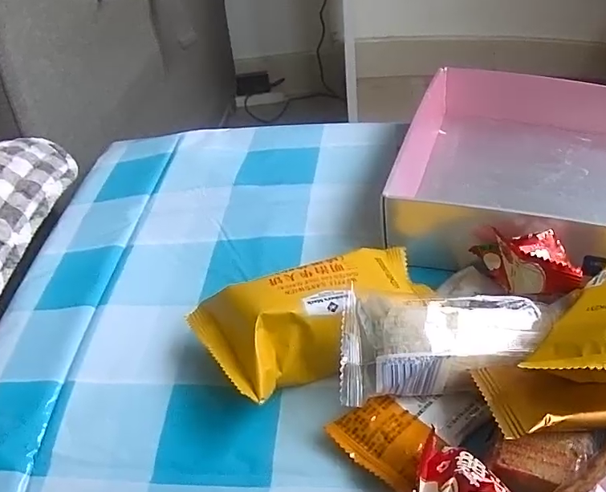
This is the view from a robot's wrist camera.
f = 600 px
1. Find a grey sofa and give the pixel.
(x=35, y=39)
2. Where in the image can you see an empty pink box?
(x=573, y=168)
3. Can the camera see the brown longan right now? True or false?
false
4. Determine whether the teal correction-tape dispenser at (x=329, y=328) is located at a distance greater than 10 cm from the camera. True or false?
not found
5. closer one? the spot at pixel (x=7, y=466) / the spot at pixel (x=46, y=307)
the spot at pixel (x=7, y=466)
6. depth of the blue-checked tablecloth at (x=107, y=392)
28.7 cm
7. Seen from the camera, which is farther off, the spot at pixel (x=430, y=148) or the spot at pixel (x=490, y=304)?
the spot at pixel (x=430, y=148)
